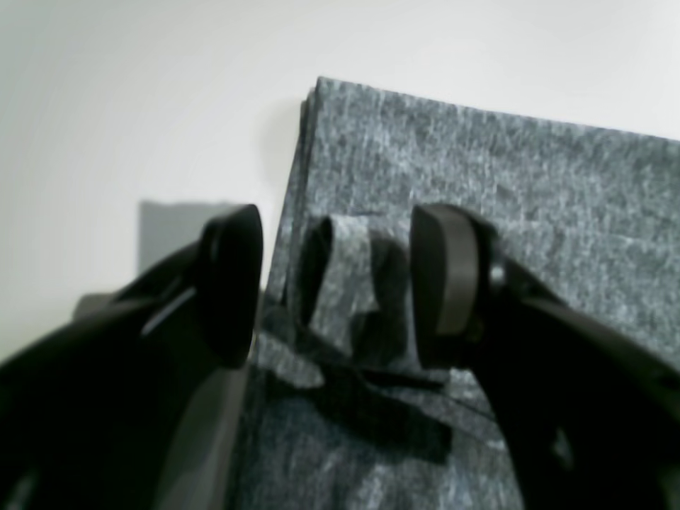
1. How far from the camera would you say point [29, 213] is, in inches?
6.2 inches from the camera.
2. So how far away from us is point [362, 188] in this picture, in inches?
It's 6.3 inches away.
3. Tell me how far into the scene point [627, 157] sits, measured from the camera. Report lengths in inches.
It's about 6.6 inches away.
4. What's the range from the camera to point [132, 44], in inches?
Point [132, 44] sits about 6.9 inches away.
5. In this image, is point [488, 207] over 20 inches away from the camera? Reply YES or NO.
NO
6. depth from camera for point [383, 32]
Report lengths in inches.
About 7.1 inches from the camera.
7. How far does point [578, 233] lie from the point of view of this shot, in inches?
6.4 inches or so.
